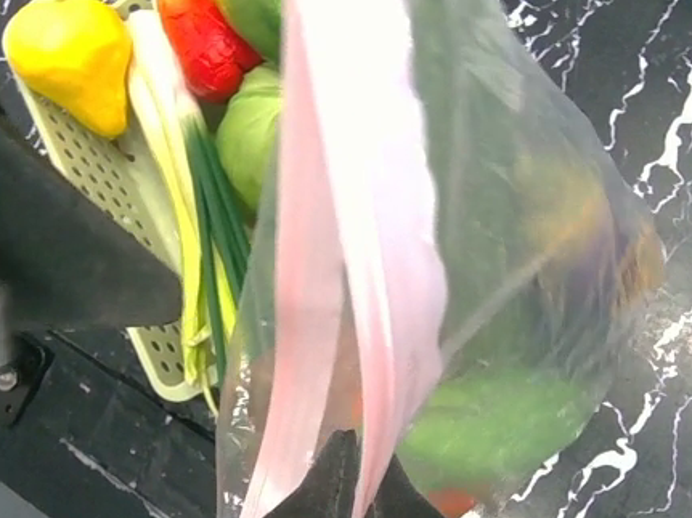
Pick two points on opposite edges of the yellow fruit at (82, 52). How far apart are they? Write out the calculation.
Real span ~ 7.3 cm
Edges: (50, 100), (114, 8)
Span in pixels = sqrt((114 - 50)**2 + (100 - 8)**2) = 112 px
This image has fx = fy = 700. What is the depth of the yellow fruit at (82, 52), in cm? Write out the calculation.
Distance from the camera = focal length * real span / span in pixels = 700 * 7.3 / 112 = 45.6 cm
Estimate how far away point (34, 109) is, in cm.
45.2
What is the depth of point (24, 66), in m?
0.436
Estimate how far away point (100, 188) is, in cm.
47.1
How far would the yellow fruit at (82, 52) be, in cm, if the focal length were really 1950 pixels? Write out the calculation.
Distance from the camera = focal length * real span / span in pixels = 1950 * 7.3 / 112 = 127.1 cm
